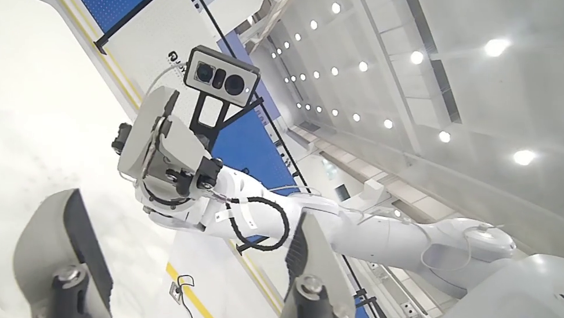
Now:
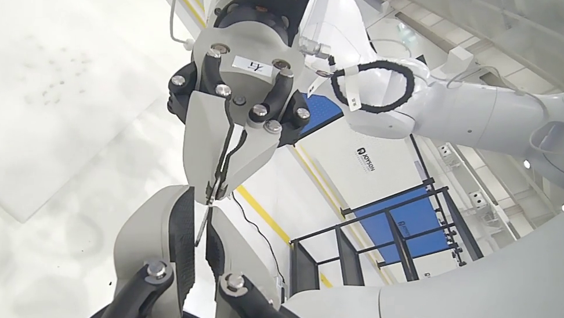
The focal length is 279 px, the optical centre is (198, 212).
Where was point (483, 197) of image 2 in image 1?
[413, 308]
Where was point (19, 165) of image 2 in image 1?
[11, 260]
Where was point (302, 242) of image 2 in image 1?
out of view
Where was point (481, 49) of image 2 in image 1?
[389, 181]
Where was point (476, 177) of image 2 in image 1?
[404, 289]
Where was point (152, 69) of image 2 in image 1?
[125, 187]
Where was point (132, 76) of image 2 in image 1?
[109, 192]
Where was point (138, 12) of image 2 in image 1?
hidden
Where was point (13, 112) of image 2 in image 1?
[13, 215]
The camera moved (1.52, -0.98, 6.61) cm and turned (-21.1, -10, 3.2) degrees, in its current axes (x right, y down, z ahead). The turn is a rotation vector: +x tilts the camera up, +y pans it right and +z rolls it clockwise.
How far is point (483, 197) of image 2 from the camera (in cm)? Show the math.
Same point in image 1: (413, 308)
Lens distortion: too large to triangulate
Depth by eye ≈ 374.5 cm
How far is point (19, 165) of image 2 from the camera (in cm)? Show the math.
Same point in image 1: (11, 260)
Lens distortion: too large to triangulate
Depth by eye ≈ 22.6 cm
